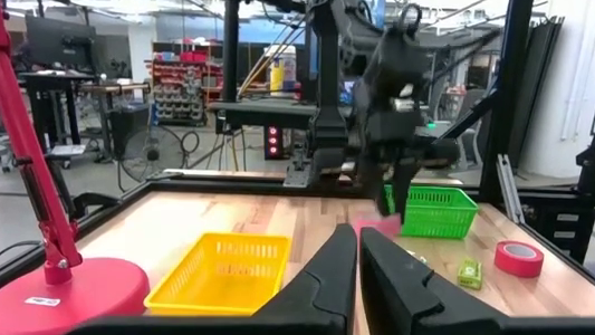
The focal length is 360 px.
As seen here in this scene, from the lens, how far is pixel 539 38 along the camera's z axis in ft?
8.799

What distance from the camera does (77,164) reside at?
357.8 cm

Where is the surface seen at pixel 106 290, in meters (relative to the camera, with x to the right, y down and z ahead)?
(-0.197, 0.128, 0.384)

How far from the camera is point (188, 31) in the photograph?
14.179 ft

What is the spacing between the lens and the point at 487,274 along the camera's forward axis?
470mm

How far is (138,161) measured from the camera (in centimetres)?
333.3

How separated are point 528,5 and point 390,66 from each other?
1.468 ft

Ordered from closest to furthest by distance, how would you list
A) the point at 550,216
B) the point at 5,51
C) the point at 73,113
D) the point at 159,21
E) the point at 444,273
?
the point at 5,51, the point at 444,273, the point at 550,216, the point at 73,113, the point at 159,21

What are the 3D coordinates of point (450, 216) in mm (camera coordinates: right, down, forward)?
(251, 79, 571)

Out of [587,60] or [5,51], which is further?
[587,60]

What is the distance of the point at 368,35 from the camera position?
465 mm

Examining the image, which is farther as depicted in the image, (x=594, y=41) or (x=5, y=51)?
(x=594, y=41)

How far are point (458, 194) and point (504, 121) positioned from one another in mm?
201

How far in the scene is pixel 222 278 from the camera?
1.472 feet

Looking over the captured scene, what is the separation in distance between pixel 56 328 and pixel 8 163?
4081mm

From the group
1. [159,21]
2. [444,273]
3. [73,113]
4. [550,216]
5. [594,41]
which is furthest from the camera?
[159,21]

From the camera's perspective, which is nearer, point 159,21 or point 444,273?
point 444,273

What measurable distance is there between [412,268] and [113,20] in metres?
4.993

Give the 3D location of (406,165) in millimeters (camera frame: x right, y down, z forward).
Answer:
(138, -2, 447)

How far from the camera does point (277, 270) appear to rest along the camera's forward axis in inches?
17.61

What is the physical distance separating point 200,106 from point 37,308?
162.73 inches

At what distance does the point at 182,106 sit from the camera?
429.0 cm

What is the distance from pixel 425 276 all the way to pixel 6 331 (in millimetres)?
400
